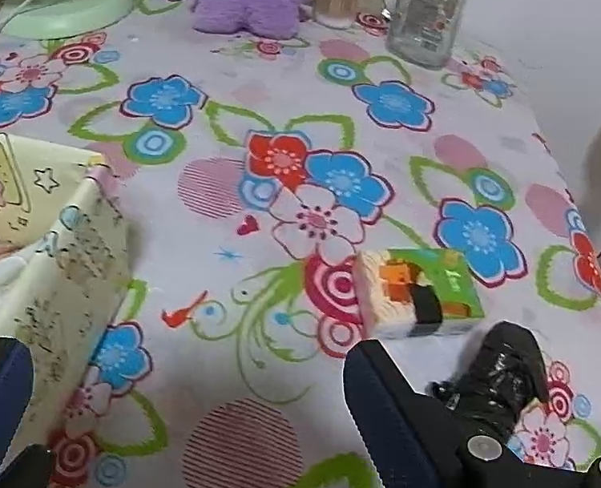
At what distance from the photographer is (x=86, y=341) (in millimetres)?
220

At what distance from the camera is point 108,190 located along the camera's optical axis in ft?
0.69

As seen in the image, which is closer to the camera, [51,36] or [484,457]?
[484,457]

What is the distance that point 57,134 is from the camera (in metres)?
0.35

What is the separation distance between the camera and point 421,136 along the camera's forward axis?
0.43 metres

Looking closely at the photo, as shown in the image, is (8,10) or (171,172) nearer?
(171,172)

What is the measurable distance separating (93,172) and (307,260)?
0.16m

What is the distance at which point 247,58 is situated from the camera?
18.76 inches

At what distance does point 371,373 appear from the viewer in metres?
0.11

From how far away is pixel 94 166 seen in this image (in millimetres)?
200

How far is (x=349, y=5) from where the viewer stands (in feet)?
1.79

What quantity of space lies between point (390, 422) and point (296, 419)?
160 millimetres

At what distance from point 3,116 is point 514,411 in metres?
0.44

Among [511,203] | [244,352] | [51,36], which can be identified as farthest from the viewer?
[51,36]

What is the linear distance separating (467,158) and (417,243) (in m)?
0.13

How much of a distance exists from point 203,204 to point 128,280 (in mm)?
83

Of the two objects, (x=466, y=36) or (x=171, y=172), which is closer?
(x=171, y=172)

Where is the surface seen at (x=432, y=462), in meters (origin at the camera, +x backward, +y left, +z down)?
(-0.079, -0.025, 0.038)

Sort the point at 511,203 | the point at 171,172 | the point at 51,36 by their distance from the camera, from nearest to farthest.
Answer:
the point at 171,172 < the point at 511,203 < the point at 51,36

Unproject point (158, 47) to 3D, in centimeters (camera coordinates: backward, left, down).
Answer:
(-47.2, 14.3, -20.6)

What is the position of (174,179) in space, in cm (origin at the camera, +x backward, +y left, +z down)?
(-34.1, 8.9, -4.6)

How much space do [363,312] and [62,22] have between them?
446 mm

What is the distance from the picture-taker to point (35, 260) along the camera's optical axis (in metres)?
0.16
